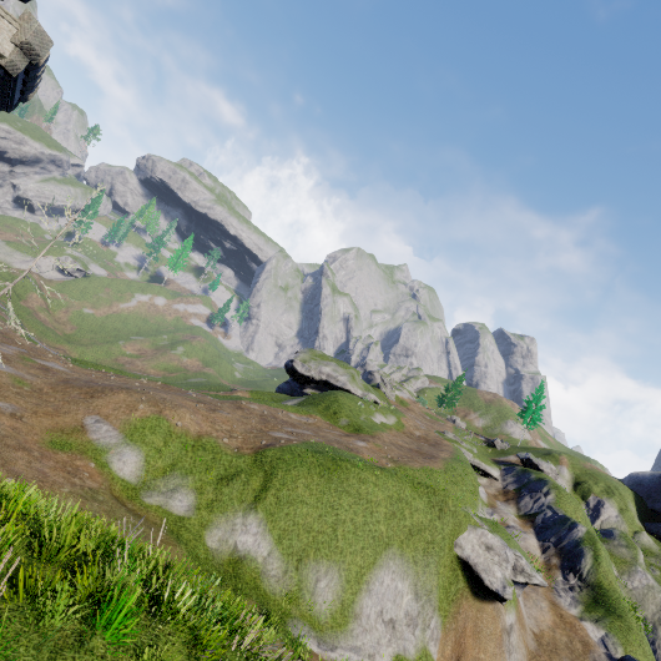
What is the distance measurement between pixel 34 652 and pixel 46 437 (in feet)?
46.0

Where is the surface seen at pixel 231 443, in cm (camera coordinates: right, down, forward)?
(-561, 637, 2223)

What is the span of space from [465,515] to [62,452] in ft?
66.4

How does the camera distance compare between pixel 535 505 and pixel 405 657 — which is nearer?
pixel 405 657

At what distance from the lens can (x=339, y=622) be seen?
55.1 feet

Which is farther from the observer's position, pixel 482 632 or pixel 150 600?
pixel 482 632

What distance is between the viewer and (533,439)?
255ft

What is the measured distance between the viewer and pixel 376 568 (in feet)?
61.7

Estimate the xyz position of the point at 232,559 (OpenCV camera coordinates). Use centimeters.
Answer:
(-419, 976, 1678)

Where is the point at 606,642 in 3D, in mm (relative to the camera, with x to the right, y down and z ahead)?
(15701, 17835, 23151)

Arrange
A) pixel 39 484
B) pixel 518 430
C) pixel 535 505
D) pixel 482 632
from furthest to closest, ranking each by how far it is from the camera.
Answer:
pixel 518 430 → pixel 535 505 → pixel 482 632 → pixel 39 484

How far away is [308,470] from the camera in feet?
68.3

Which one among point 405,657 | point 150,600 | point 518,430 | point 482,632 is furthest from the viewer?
point 518,430

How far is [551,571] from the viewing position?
2889 cm

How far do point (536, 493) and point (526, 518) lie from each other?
4.16 metres

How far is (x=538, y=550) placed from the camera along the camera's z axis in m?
31.2

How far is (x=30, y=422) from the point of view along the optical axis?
1679 cm

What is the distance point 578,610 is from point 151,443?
27814 mm

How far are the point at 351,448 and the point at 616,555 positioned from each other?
103ft

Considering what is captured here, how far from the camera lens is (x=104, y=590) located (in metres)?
6.55

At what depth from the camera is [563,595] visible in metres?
26.6

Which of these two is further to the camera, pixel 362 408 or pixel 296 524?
pixel 362 408

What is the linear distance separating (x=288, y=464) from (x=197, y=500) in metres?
4.84
